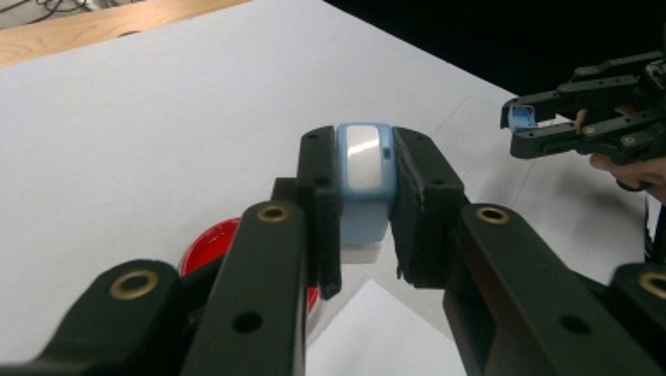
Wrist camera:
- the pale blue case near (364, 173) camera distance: 10.1 cm
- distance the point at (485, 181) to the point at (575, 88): 9.7 cm
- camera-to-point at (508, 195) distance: 31.8 cm
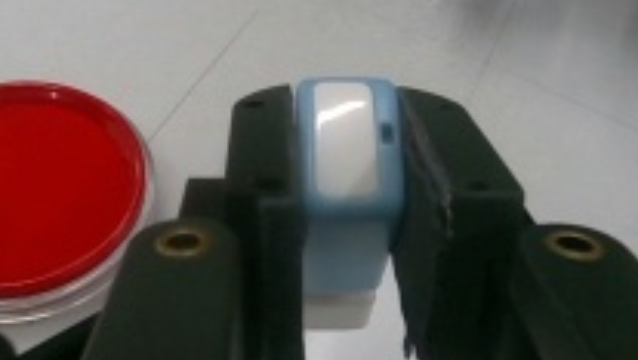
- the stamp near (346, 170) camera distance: 10.1 cm
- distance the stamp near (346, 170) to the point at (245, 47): 17.1 cm
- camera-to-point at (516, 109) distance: 26.4 cm
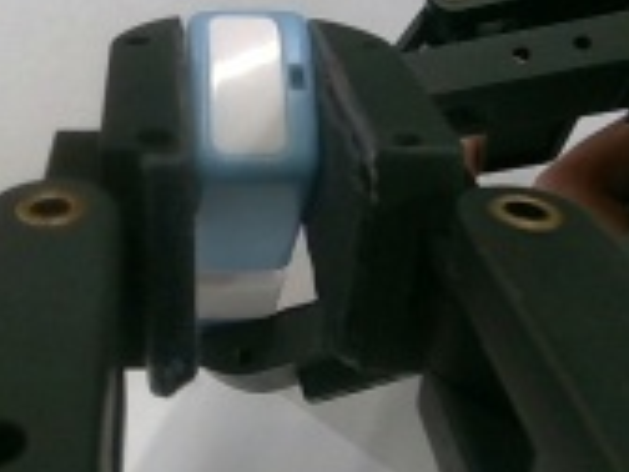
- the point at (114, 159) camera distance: 8.4 cm
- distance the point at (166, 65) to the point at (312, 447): 13.0 cm
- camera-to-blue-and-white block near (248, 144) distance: 9.9 cm
